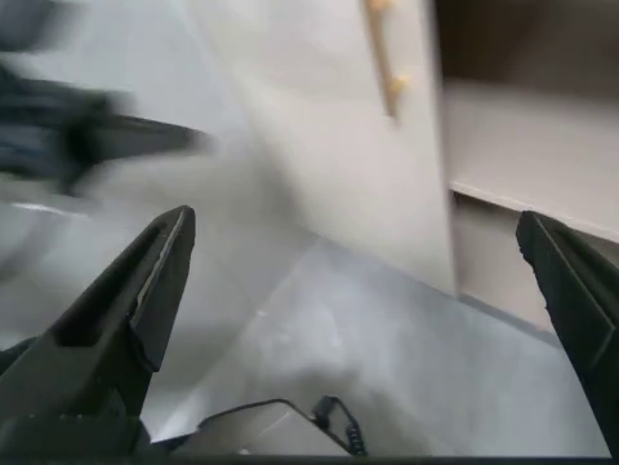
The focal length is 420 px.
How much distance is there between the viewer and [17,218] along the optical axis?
0.61 meters

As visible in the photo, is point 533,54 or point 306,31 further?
point 533,54

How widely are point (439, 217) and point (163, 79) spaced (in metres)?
0.47

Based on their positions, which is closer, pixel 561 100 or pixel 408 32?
pixel 408 32

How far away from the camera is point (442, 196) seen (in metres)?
0.58

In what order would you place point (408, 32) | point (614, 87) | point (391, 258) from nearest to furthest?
point (408, 32) < point (614, 87) < point (391, 258)

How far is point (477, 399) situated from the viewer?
30.11 inches

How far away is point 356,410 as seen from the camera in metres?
0.83

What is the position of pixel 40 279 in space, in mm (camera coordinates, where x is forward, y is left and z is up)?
(668, 413, -72)

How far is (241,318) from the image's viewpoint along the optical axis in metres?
1.02

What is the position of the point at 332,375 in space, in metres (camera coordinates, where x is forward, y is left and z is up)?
(0.895, -0.049, -0.301)

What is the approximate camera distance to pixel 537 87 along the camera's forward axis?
63.4 centimetres

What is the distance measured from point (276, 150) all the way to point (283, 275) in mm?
373

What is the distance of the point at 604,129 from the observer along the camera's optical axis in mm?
548

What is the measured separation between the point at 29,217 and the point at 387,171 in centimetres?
52.2

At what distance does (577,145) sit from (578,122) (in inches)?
1.85

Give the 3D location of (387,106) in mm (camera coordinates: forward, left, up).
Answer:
(481, -90, 144)

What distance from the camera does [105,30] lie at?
1.905 ft

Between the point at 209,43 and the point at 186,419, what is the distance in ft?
2.56

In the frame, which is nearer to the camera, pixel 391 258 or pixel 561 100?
pixel 561 100

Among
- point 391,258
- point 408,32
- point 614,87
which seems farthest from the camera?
point 391,258

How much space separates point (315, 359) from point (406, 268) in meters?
0.29

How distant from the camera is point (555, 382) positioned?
0.73 m
